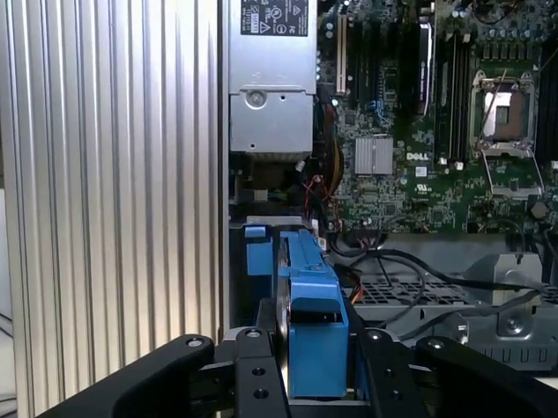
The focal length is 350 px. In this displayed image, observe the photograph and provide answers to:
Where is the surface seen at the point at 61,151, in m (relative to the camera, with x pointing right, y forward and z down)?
(-0.264, 0.422, -0.070)

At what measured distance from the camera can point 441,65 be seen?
40.2 cm

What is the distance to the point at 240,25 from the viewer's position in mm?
258

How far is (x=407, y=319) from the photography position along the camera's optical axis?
348 mm

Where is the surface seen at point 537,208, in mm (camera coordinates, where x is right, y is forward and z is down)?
(316, 419, -1)

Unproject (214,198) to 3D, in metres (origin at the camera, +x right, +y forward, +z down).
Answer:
(-0.079, 0.431, -0.013)

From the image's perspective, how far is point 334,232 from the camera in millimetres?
421

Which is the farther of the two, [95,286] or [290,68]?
[95,286]

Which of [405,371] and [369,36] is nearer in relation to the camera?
[405,371]

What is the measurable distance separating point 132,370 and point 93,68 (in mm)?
429

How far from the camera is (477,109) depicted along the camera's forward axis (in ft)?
1.350

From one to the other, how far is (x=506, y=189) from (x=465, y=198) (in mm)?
46

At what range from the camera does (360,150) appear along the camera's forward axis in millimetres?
404

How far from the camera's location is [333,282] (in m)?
0.130

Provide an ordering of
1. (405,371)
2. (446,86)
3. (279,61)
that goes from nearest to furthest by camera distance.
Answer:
1. (405,371)
2. (279,61)
3. (446,86)

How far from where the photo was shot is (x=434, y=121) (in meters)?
0.412

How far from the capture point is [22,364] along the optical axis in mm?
437

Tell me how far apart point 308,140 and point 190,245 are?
234 mm

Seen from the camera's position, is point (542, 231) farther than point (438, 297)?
Yes

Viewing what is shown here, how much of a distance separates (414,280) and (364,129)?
7.76 inches

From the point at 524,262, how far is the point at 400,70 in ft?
0.812

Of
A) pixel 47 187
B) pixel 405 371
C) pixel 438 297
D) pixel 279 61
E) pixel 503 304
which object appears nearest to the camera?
pixel 405 371

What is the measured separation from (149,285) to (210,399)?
366 millimetres
